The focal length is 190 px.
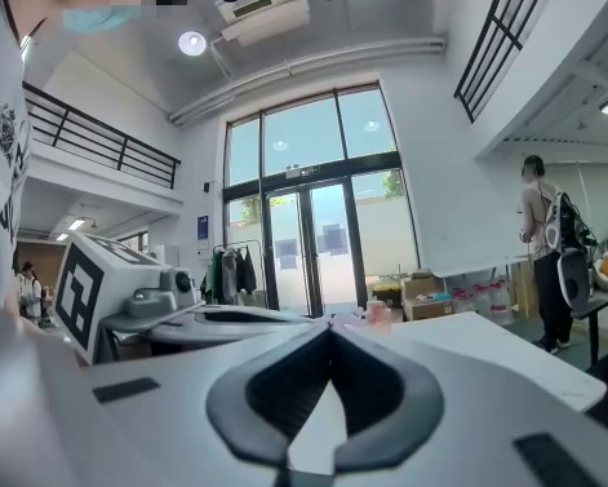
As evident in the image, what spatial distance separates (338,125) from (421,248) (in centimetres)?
255.0

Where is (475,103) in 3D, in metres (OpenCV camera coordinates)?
(2.462, -2.069, 1.792)

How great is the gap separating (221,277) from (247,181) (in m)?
1.804

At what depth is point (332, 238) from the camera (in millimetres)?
3149

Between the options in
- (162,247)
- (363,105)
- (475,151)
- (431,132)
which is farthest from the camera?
(162,247)

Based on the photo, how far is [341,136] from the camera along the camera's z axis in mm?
3100

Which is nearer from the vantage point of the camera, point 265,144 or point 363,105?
point 363,105

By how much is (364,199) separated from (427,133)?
148.6 centimetres

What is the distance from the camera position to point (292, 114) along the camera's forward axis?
136.23 inches

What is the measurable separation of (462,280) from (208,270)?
3794 millimetres

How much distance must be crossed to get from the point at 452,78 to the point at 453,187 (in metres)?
2.233

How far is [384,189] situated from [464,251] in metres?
1.553

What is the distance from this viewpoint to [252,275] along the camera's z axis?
3.144 metres

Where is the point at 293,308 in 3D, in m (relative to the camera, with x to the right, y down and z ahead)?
(-0.188, 1.089, 3.255)

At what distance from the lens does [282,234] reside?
3402 millimetres

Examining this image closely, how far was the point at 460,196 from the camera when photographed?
2204 millimetres

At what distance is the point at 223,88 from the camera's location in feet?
10.071

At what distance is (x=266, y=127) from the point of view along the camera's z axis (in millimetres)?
3620

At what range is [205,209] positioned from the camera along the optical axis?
3597 mm

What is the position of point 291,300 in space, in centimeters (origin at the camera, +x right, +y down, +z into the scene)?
(-22.9, 96.0, 328.0)

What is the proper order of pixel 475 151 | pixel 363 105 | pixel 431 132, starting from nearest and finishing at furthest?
pixel 475 151 → pixel 431 132 → pixel 363 105

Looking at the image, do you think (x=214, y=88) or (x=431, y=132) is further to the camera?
(x=214, y=88)
